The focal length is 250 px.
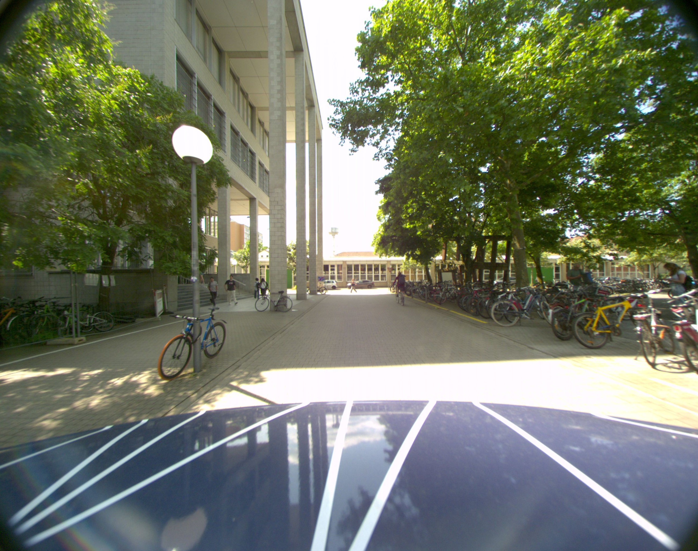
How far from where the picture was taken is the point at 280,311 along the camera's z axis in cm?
1123

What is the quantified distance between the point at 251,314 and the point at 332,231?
205 ft

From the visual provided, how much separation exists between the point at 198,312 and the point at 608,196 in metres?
21.0

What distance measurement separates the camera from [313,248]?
72.8ft

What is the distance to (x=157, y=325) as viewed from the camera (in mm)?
8963

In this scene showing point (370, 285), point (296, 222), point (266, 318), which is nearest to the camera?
point (266, 318)

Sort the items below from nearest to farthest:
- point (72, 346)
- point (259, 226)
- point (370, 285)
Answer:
point (72, 346)
point (259, 226)
point (370, 285)

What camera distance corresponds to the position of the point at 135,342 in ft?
21.2

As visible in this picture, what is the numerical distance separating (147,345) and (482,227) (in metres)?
20.5

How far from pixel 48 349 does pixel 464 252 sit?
15.7 metres

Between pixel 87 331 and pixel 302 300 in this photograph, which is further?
pixel 302 300

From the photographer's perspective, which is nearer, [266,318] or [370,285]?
[266,318]

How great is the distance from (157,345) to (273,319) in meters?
4.06

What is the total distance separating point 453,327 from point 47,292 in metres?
17.6

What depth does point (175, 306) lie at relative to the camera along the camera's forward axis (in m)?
11.8

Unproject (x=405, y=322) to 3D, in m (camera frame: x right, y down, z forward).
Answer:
(2.03, 1.62, 8.94)

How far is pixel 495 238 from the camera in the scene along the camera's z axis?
17.1 m

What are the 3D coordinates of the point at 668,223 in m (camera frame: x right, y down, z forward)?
(26.86, -4.60, 20.72)

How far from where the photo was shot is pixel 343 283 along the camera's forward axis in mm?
43115

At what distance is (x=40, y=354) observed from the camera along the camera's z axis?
5.53m

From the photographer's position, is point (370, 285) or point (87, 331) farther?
point (370, 285)

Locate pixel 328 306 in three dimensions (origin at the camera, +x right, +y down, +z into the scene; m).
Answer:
(-1.26, 1.62, 14.29)

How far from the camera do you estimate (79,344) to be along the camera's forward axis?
19.2ft
